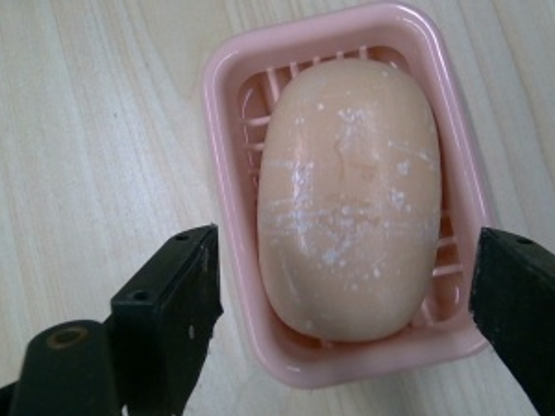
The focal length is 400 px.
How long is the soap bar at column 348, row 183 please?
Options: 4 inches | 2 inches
4 inches
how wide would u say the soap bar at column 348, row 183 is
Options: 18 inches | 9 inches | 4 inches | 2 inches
2 inches
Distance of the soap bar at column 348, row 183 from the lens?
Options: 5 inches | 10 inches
5 inches
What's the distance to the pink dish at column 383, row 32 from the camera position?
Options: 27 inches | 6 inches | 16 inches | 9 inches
6 inches
